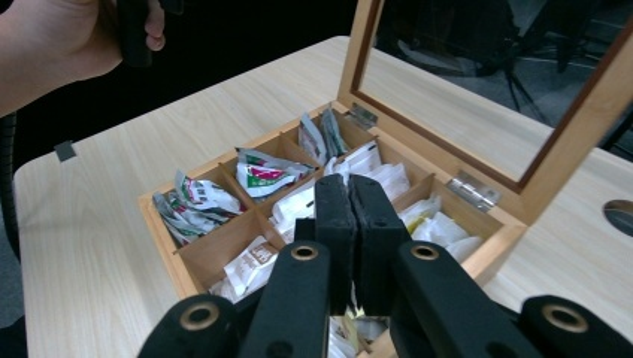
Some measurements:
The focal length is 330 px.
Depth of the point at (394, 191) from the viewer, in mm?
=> 297 mm
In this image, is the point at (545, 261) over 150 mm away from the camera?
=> yes
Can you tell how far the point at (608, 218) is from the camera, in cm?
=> 32.4 cm
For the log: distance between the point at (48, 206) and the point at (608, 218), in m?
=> 0.628 m
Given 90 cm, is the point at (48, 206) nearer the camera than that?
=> yes
